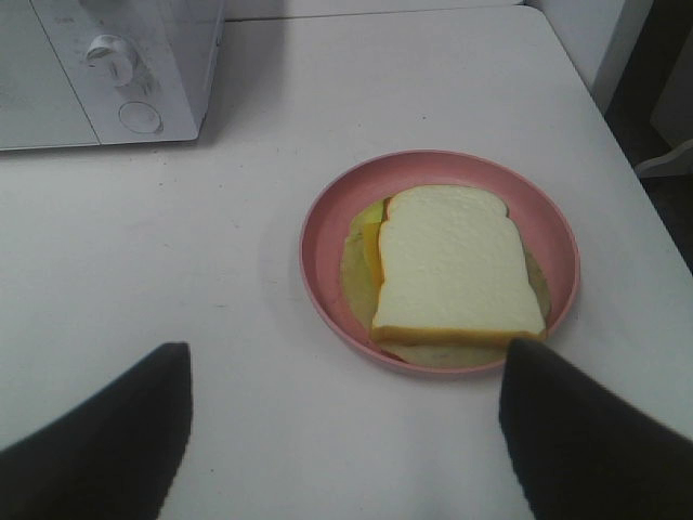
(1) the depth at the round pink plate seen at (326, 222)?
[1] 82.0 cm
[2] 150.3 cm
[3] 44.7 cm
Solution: 3
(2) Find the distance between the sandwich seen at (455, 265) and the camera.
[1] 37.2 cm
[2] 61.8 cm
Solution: 1
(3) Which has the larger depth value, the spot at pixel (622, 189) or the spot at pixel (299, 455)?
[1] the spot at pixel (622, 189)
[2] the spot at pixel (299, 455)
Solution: 1
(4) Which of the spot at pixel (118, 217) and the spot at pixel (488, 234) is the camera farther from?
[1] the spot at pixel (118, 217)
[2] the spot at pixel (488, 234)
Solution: 1
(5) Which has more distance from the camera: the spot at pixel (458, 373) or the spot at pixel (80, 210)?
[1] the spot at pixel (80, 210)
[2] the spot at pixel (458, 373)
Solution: 1
